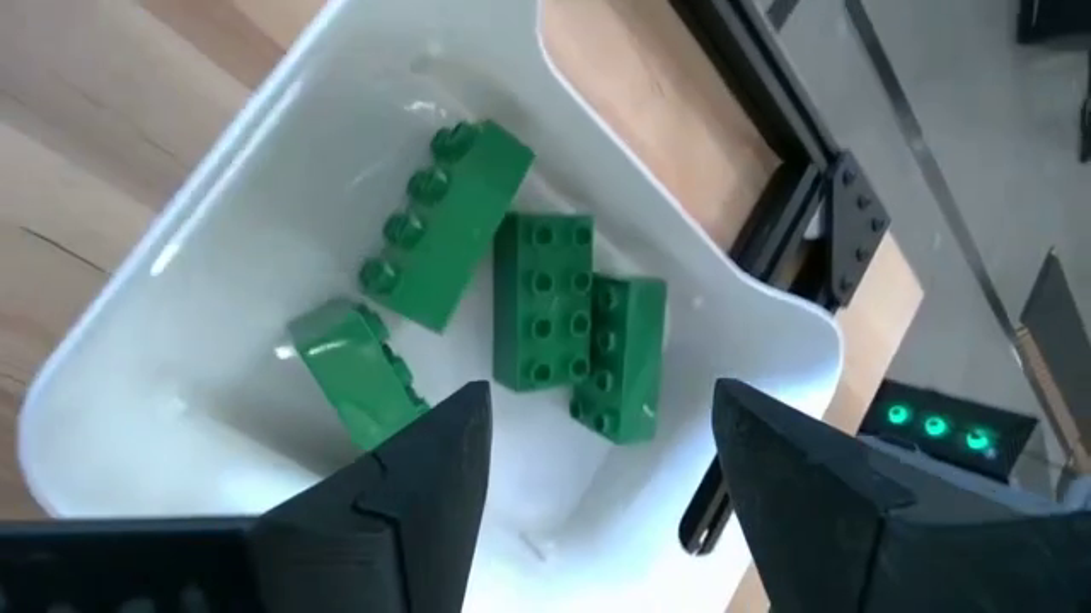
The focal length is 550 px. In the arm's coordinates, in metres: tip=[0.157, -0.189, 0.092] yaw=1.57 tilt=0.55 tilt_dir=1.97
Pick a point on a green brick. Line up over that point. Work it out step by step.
Green brick: pixel (362, 375)
Going straight down, the gripper lands at: (431, 316)
Gap right in the picture ≈ -0.033 m
Gap up in the picture ≈ -0.010 m
Picture right, in the arm's axes = (cos(yaw), sin(yaw)) = (cos(1.57), sin(1.57)) = (0.001, 1.000)
Picture up, in the arm's axes = (-sin(yaw), cos(yaw)) = (-1.000, 0.001)
Move = gap right × picture right + gap up × picture up = -0.033 × (0.001, 1.000) + (-0.010) × (-1.000, 0.001) = (0.010, -0.033) m
Target = tip + move = (0.157, -0.189) + (0.010, -0.033) = (0.167, -0.222) m
Length of the move = √(0.010² + (-0.033)²) = 0.034 m
Lined up already (within 0.02 m)? 0.034 ≥ 0.02, so no
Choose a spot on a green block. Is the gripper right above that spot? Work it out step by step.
Green block: pixel (415, 278)
Going straight down, the gripper lands at: (431, 316)
Gap right in the picture ≈ -0.017 m
Gap up in the picture ≈ 0.019 m
Picture right, in the arm's axes = (cos(yaw), sin(yaw)) = (cos(1.57), sin(1.57)) = (0.001, 1.000)
Picture up, in the arm's axes = (-sin(yaw), cos(yaw)) = (-1.000, 0.001)
Move = gap right × picture right + gap up × picture up = -0.017 × (0.001, 1.000) + 0.019 × (-1.000, 0.001) = (-0.019, -0.017) m
Target = tip + move = (0.157, -0.189) + (-0.019, -0.017) = (0.138, -0.206) m
Length of the move = √((-0.019)² + (-0.017)²) = 0.025 m
Lined up (within 0.02 m)? 0.025 ≥ 0.02, so no
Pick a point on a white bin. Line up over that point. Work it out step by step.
White bin: pixel (179, 423)
Going straight down, the gripper lands at: (431, 316)
Gap right in the picture ≈ -0.082 m
Gap up in the picture ≈ -0.027 m
Picture right, in the arm's axes = (cos(yaw), sin(yaw)) = (cos(1.57), sin(1.57)) = (0.001, 1.000)
Picture up, in the arm's axes = (-sin(yaw), cos(yaw)) = (-1.000, 0.001)
Move = gap right × picture right + gap up × picture up = -0.082 × (0.001, 1.000) + (-0.027) × (-1.000, 0.001) = (0.027, -0.082) m
Target = tip + move = (0.157, -0.189) + (0.027, -0.082) = (0.184, -0.271) m
Length of the move = √(0.027² + (-0.082)²) = 0.086 m
Lined up already (within 0.02 m)? 0.086 ≥ 0.02, so no
